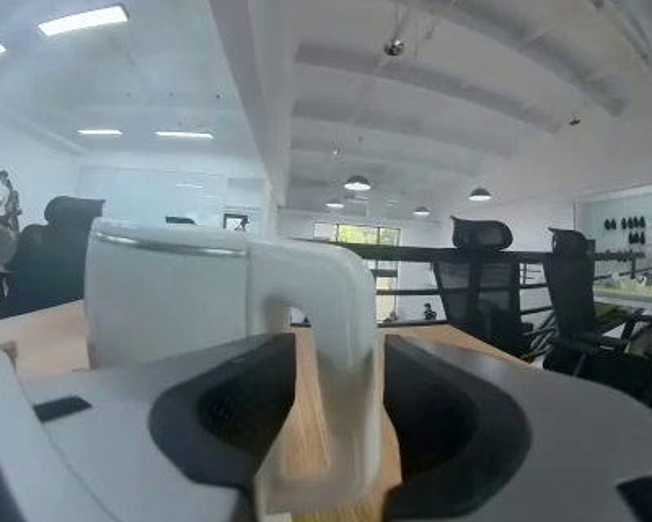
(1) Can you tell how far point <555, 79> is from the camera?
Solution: The distance from the camera to point <555, 79> is 7.0 ft.
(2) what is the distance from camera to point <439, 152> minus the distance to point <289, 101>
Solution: Seen from the camera, point <439, 152> lies further off than point <289, 101> by about 3.7 ft.
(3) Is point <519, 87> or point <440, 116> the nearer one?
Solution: When point <519, 87> and point <440, 116> are compared by distance to the camera, the closer is point <519, 87>.
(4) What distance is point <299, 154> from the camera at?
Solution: Along the camera's viewing axis, point <299, 154> is 19.5 ft out.
